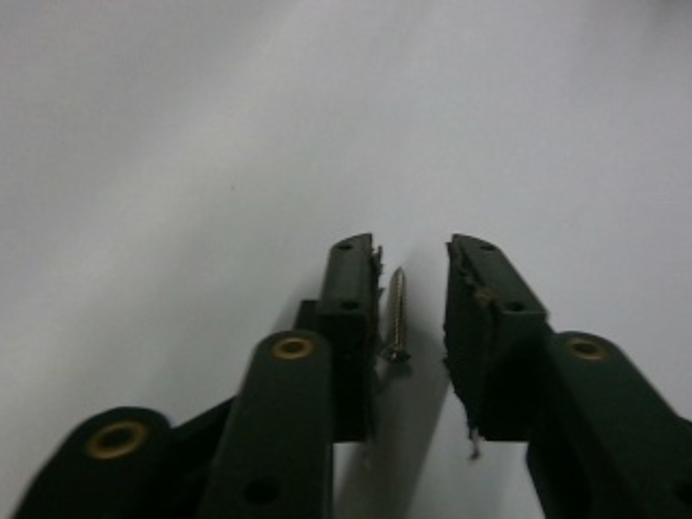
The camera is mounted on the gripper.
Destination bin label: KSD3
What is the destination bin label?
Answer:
KSD3
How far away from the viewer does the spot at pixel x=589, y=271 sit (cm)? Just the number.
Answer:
12.6
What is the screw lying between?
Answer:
The screw is between the two dark fingers of the gripper.
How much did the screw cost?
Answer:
The photo can't show what the screw cost.
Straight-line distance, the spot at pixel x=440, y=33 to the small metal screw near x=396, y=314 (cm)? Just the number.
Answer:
11.4
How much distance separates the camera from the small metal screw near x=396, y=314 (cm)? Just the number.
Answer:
11.5
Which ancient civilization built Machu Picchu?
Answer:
The Inca
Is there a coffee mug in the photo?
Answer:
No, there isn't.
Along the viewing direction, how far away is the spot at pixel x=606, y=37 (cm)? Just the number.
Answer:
17.6
